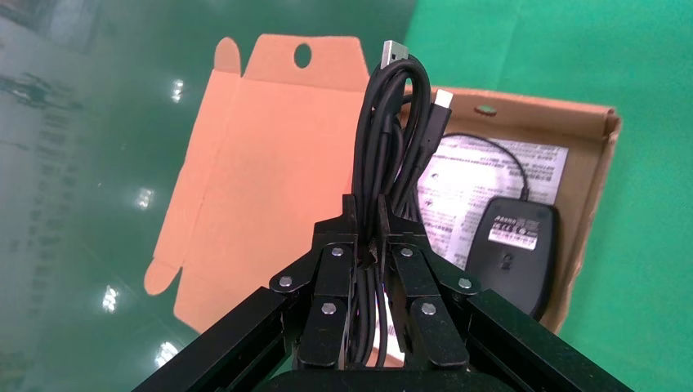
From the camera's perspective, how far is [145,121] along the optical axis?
0.58 meters

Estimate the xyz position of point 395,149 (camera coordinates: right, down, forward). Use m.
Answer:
(0.022, -0.023, 0.159)

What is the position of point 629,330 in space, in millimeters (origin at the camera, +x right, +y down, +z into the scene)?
(185, 86, 231)

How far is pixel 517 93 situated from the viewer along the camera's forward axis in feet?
0.94

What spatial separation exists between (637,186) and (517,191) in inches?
2.90

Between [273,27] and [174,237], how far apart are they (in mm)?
314

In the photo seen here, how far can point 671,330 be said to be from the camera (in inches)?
8.71

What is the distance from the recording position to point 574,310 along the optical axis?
0.25m

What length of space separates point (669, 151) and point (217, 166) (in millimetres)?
446

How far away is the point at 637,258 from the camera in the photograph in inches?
9.20

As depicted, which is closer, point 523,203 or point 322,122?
point 523,203

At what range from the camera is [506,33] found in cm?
29.6

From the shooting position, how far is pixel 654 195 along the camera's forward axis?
23.3 centimetres

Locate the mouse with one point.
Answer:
[516,254]

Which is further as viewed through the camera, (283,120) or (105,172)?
(105,172)

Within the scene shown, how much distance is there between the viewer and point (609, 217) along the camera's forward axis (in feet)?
0.80

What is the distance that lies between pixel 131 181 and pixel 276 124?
32.3cm

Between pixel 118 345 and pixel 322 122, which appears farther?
pixel 118 345
